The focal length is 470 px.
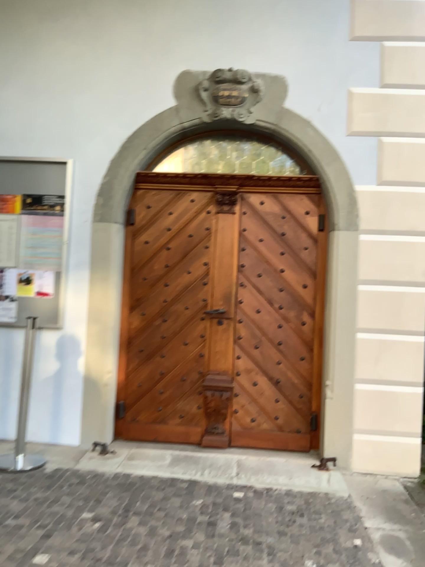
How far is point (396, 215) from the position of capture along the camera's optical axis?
3596 mm

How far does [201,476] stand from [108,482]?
656 mm

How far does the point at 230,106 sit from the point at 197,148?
1.45 feet

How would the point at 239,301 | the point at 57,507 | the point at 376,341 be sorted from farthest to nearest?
1. the point at 239,301
2. the point at 376,341
3. the point at 57,507

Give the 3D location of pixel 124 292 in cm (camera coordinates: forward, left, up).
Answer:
(386, 71, -12)

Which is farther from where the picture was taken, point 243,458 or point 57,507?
point 243,458

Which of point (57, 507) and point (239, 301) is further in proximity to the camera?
point (239, 301)

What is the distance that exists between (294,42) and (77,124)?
184 centimetres

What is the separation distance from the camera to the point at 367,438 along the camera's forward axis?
354 centimetres

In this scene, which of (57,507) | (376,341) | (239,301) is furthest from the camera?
(239,301)

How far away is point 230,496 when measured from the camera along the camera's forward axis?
10.3ft

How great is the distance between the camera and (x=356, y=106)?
3.69 metres

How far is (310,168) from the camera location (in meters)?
3.71

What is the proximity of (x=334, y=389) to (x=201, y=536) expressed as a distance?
1473 mm

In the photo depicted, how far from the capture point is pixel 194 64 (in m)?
3.80

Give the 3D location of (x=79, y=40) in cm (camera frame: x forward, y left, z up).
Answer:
(386, 107, 193)

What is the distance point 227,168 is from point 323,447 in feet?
7.63

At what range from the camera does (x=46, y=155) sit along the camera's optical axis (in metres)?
3.78

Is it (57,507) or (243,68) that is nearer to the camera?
(57,507)

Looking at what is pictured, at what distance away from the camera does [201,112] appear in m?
3.74

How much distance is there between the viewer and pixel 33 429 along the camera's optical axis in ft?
12.0

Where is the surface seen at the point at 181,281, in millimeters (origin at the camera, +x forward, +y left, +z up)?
(3846, 244, -32)

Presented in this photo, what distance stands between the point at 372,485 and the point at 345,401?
626 mm
